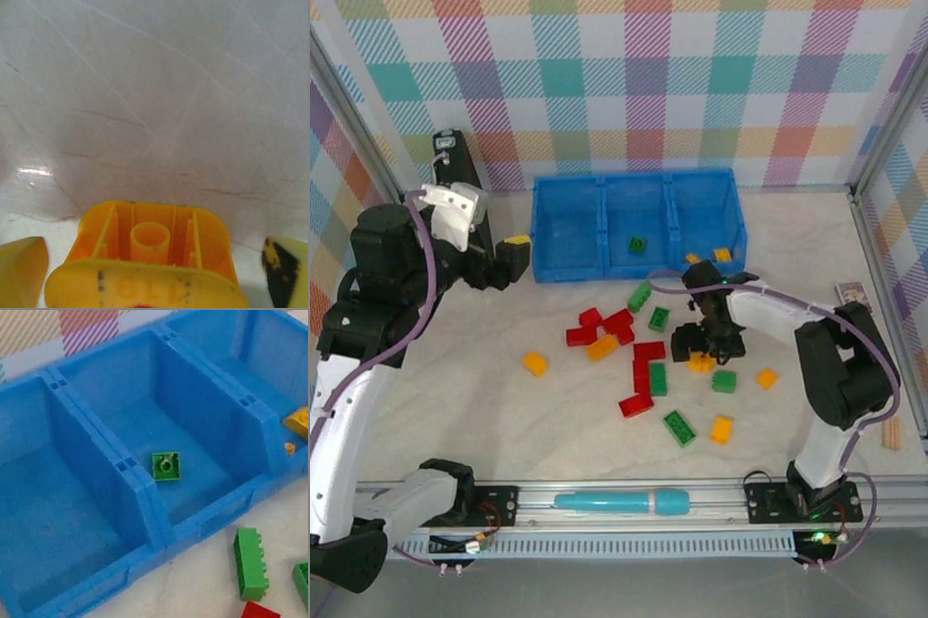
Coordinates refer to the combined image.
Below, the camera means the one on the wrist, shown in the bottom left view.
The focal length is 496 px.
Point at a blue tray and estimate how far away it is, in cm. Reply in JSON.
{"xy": [93, 589], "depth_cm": 44.3}
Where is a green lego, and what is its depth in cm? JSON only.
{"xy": [166, 466], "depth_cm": 58.4}
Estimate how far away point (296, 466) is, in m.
0.53
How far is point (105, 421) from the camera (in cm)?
65.0
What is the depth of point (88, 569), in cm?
50.7
